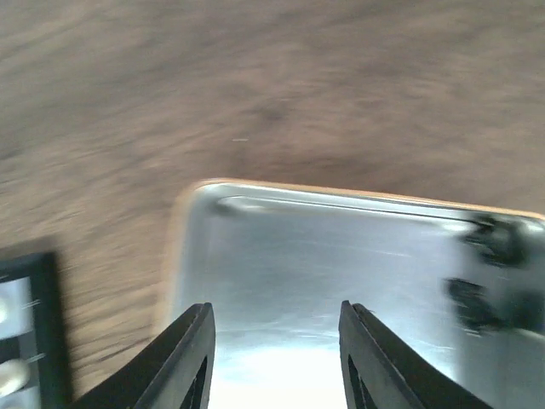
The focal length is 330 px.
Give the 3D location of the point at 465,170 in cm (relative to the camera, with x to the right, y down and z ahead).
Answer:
(12.3, -2.1, 20.8)

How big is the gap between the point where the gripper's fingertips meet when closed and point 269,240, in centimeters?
11.6

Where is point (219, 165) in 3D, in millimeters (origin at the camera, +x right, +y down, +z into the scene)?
(-34, -26, 221)

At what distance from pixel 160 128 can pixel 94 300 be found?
0.122 m

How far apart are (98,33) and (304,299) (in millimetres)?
239

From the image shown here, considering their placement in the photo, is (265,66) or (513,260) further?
(265,66)

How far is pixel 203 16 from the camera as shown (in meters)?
0.237

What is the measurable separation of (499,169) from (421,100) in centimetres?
6.5

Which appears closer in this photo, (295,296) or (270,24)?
(295,296)

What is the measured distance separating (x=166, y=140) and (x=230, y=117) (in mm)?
46

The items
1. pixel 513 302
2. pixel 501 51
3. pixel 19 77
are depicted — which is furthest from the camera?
pixel 19 77

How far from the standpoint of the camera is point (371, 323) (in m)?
0.077

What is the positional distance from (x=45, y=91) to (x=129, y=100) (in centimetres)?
6.5

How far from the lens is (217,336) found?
0.673 feet

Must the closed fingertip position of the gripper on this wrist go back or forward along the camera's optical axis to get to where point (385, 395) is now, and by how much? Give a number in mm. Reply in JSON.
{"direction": "back", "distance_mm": 34}

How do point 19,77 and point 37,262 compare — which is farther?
point 19,77

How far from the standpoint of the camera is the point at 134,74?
235 mm

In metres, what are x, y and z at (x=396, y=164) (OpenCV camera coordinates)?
(0.080, -0.025, 0.211)

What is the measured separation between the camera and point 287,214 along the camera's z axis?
0.697 feet

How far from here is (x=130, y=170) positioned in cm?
22.5

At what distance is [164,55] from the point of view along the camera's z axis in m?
0.235

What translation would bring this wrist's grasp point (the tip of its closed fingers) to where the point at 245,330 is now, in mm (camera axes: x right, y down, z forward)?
(-17, 43, 110)

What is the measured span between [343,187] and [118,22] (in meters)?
0.202

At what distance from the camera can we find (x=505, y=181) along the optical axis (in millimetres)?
205

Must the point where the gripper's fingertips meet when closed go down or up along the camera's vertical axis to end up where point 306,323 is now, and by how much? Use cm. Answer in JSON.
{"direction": "down", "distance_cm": 3.8}

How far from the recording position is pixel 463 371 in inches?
7.56

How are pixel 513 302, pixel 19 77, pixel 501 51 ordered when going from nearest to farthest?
1. pixel 513 302
2. pixel 501 51
3. pixel 19 77
